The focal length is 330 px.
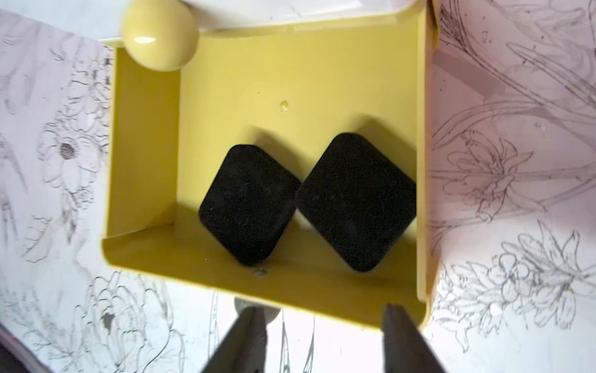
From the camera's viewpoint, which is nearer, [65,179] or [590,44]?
[590,44]

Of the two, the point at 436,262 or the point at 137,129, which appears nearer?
the point at 436,262

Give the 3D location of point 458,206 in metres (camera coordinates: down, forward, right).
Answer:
(0.010, 0.184, 0.090)

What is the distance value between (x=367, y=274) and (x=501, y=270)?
2.85 inches

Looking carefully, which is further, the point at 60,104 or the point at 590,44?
the point at 60,104

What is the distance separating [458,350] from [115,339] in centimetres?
27.7

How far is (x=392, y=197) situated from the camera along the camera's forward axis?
17.5 centimetres

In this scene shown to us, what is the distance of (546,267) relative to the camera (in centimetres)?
16.7

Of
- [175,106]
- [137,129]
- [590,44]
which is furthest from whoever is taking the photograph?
[175,106]

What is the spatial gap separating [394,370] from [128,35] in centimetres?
13.5

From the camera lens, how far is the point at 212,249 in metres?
0.248

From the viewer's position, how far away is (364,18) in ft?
0.423

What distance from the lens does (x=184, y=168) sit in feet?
0.879

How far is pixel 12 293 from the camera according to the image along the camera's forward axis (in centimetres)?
39.0

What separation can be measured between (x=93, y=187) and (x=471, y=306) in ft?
1.055

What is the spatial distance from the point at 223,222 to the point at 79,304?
0.206m

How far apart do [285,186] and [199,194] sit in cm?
8.8

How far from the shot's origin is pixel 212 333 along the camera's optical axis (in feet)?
0.883

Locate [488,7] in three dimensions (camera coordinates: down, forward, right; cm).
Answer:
(-9.3, 16.8, 10.6)

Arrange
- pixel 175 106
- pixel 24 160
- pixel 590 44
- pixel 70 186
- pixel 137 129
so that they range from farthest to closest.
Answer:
pixel 24 160 > pixel 70 186 > pixel 175 106 > pixel 137 129 > pixel 590 44

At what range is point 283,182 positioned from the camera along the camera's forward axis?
0.680 feet

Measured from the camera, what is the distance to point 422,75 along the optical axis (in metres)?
0.130

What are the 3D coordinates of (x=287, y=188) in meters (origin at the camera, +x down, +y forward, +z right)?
(0.000, 0.206, -0.006)
